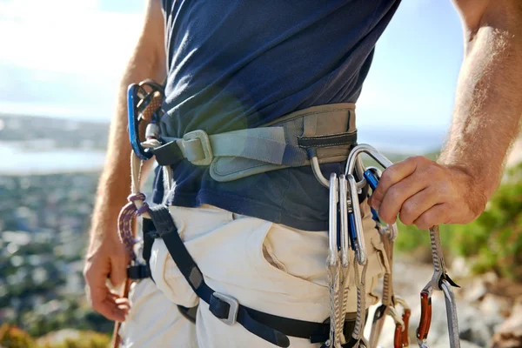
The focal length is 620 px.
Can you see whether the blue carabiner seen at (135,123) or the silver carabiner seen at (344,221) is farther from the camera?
The blue carabiner.
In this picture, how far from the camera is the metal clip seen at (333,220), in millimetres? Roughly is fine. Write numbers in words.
Six hundred sixty-eight millimetres.
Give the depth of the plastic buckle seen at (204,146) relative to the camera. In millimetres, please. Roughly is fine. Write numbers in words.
Seven hundred twenty-eight millimetres.
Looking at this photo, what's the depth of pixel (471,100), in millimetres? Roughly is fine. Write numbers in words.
Seven hundred eighteen millimetres.
